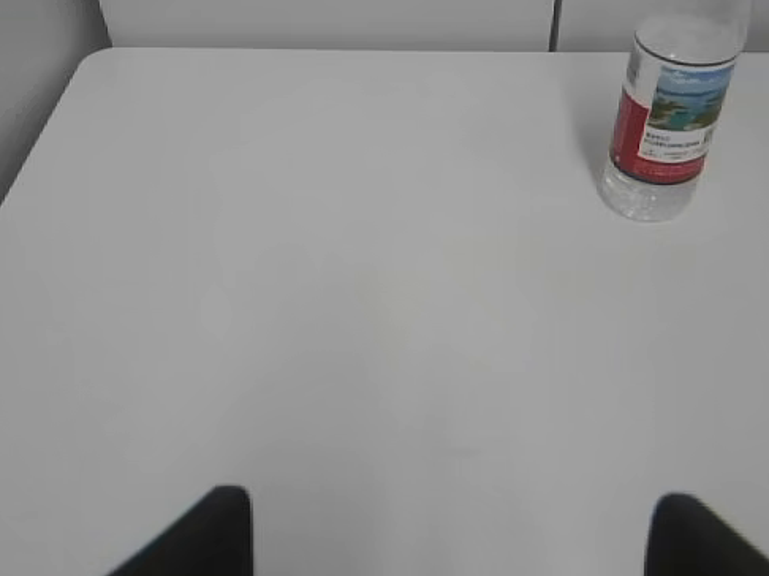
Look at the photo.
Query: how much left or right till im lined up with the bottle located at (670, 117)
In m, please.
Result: right: 0.139 metres
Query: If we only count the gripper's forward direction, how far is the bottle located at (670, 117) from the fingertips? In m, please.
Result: 0.419 metres
